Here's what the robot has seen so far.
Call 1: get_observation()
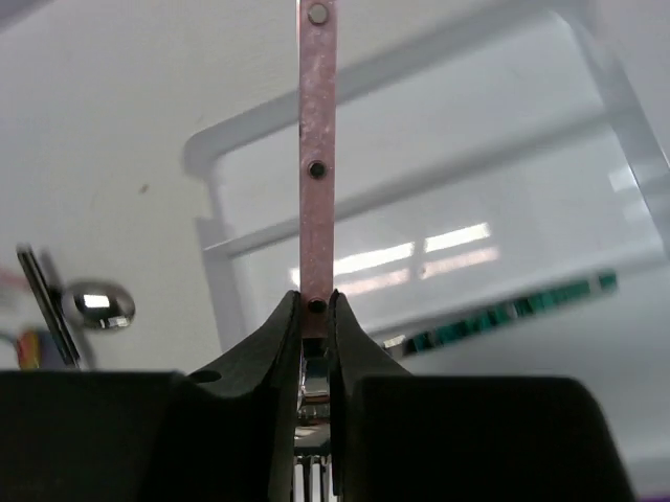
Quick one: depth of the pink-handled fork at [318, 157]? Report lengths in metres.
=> 0.126 m
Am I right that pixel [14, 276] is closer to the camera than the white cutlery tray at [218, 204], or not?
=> no
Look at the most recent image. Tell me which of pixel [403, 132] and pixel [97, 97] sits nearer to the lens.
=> pixel [403, 132]
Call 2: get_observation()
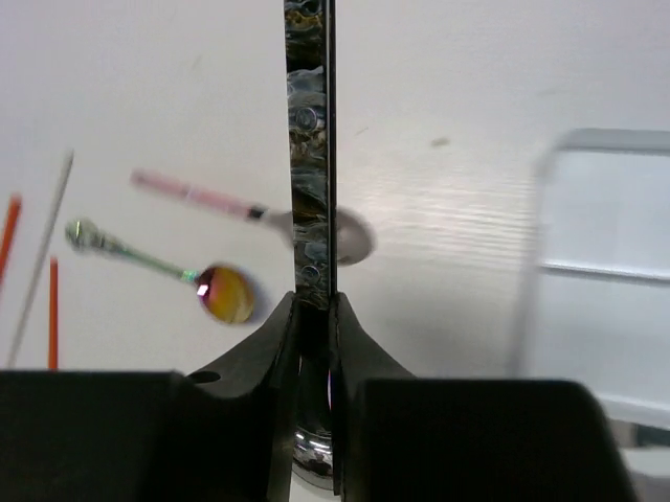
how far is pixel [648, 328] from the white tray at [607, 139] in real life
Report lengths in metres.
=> 0.121 m
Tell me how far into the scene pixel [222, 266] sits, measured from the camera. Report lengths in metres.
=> 0.313 m
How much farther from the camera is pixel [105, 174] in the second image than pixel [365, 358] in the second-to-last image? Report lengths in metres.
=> 0.277 m
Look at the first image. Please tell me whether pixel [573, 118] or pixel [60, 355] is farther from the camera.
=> pixel [60, 355]
